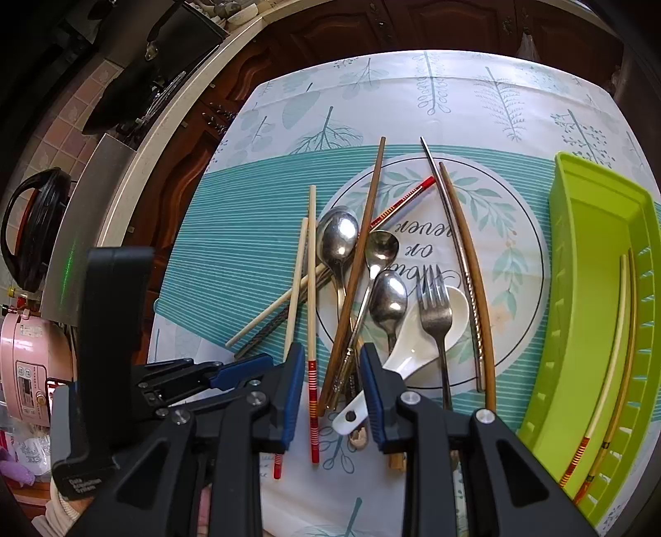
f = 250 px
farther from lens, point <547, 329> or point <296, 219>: Point <296, 219>.
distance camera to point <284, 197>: 25.6 centimeters.
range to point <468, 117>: 19.2 centimeters.
